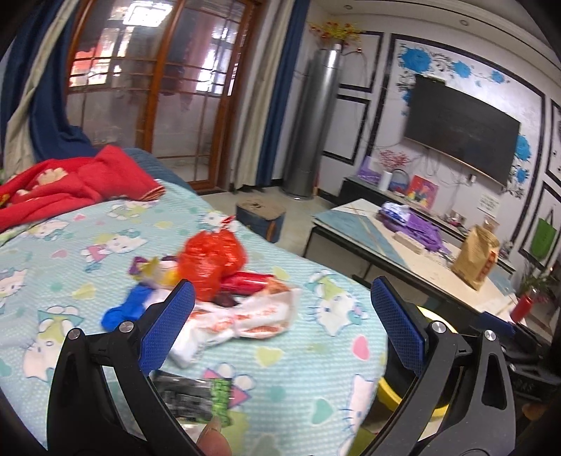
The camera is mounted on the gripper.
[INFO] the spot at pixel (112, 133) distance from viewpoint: 46.8 inches
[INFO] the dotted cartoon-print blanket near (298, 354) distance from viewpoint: 7.9 inches
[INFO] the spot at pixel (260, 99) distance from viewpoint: 70.0 inches
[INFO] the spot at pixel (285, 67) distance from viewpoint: 68.0 inches
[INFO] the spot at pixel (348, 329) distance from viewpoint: 9.5 inches
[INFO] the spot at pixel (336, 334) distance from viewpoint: 9.2 inches
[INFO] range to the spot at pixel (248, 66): 65.7 inches
